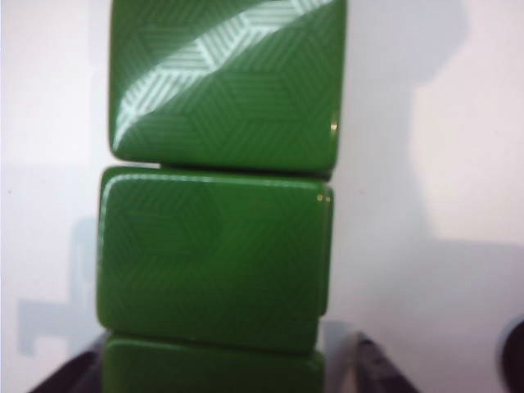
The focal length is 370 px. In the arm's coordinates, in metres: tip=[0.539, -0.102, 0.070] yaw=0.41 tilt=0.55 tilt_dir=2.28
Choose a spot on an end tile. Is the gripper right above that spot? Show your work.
End tile: at (214, 371)
Where the gripper would land: (232, 346)
Offset right in the picture ≈ 0.003 m
Offset up in the picture ≈ 0.004 m
Picture right, in the arm's axes = (cos(yaw), sin(yaw)) = (cos(0.41), sin(0.41)) = (0.917, 0.399)
Picture up, in the arm's axes = (-sin(yaw), cos(yaw)) = (-0.399, 0.917)
Move = offset right × picture right + offset up × picture up = 0.003 × (0.917, 0.399) + 0.004 × (-0.399, 0.917) = (0.001, 0.005) m
Target = tip + move = (0.539, -0.102) + (0.001, 0.005) = (0.540, -0.097) m
Length of the move = √(0.001² + 0.005²) = 0.005 m
Lined up (within 0.02 m)? 0.005 < 0.02, so yes
